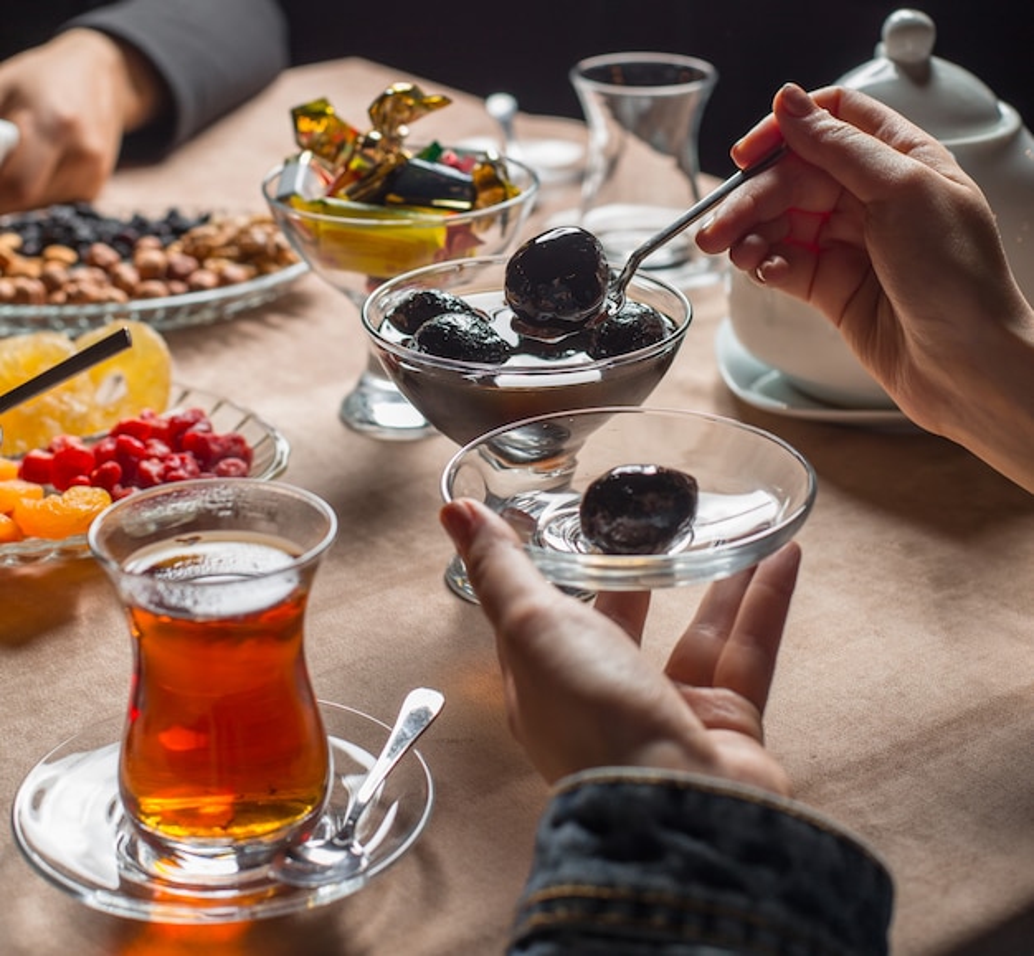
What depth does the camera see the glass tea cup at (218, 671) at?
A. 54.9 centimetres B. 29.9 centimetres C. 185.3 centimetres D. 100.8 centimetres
A
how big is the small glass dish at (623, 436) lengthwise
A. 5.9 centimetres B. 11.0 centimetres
B
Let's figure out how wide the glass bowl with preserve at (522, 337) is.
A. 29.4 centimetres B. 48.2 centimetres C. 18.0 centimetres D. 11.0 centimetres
D
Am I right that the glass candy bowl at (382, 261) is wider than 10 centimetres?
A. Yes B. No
B
